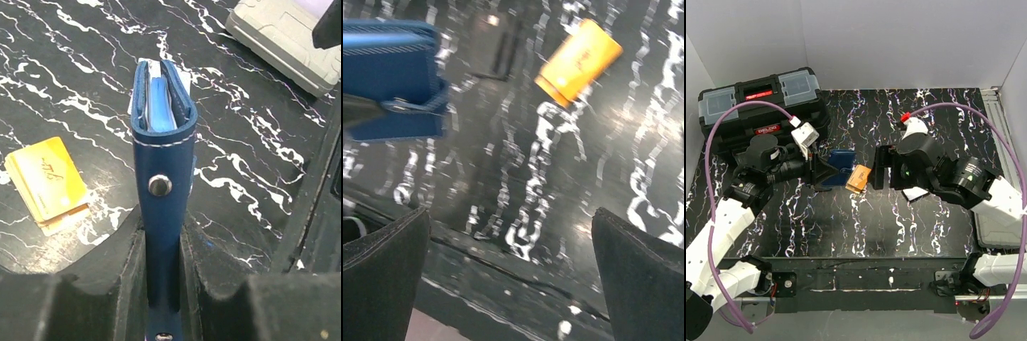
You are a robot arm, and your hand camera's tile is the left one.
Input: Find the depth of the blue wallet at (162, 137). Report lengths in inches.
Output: The distance between the lens and the blue wallet at (162, 137) is 3.5 in.
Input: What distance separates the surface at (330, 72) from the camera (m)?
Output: In this image, the depth of the surface at (330, 72) is roughly 0.540 m.
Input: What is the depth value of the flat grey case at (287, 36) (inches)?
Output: The flat grey case at (287, 36) appears at a camera distance of 21.5 in.
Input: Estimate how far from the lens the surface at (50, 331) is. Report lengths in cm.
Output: Along the camera's viewing axis, the surface at (50, 331) is 3.5 cm out.
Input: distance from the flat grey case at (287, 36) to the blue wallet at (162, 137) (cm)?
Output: Going straight from the flat grey case at (287, 36) to the blue wallet at (162, 137) covers 53.2 cm.
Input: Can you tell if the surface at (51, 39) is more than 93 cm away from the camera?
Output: no
